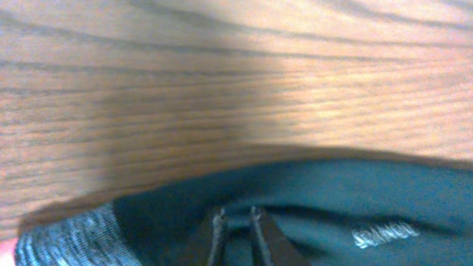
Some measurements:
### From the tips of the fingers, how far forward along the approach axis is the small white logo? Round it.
Approximately 0.03 m.

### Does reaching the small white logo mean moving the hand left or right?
Right.

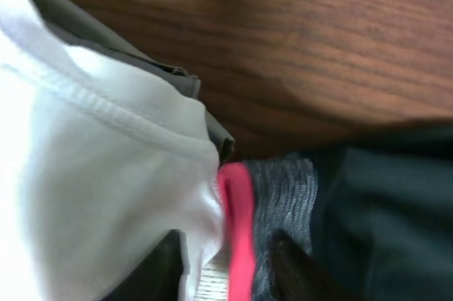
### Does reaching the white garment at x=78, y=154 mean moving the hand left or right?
Left.

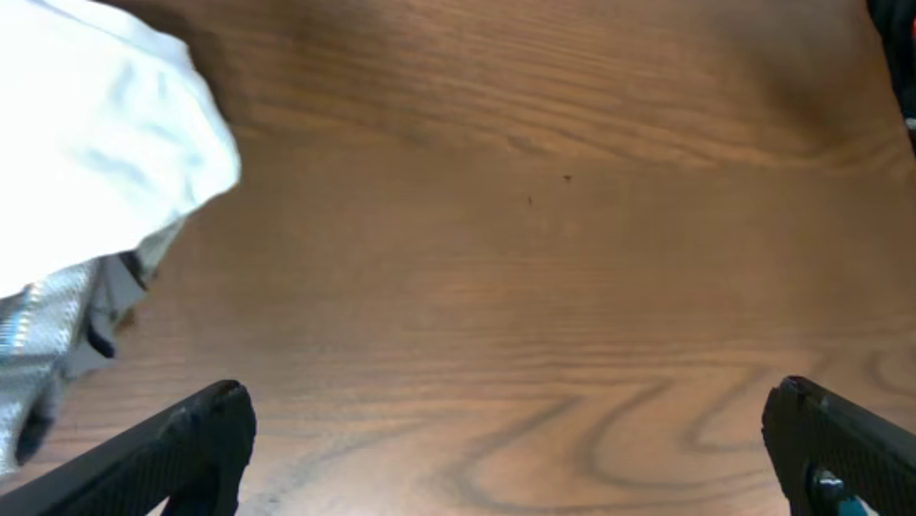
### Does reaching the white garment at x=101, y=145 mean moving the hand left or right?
Left.

